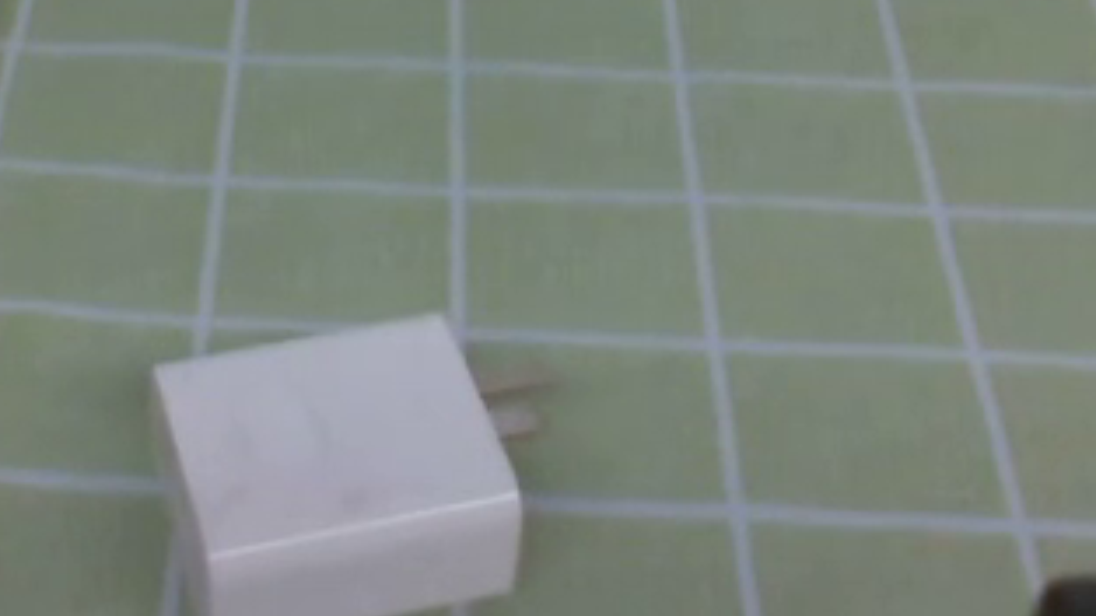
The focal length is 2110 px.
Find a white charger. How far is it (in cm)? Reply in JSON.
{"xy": [344, 488], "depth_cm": 34.7}
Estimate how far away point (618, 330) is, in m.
0.399
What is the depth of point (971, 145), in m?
0.438
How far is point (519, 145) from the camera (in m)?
0.434
